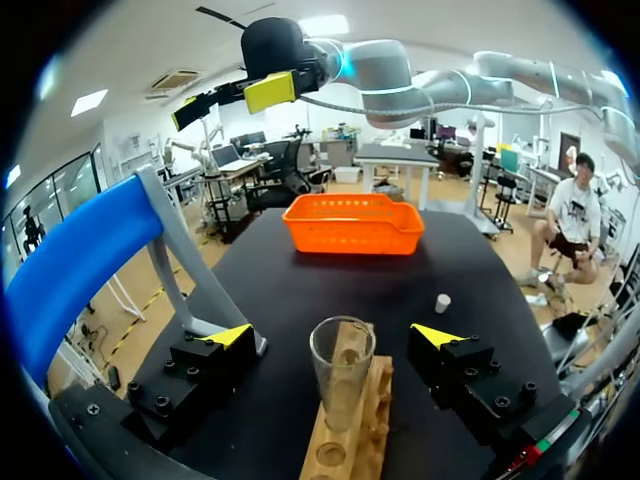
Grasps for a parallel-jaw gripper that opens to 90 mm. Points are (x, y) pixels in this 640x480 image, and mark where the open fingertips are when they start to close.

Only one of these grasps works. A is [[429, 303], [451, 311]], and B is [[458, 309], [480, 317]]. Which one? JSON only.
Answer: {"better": "A", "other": "misses"}

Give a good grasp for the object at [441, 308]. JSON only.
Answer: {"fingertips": [[429, 302], [452, 312]]}

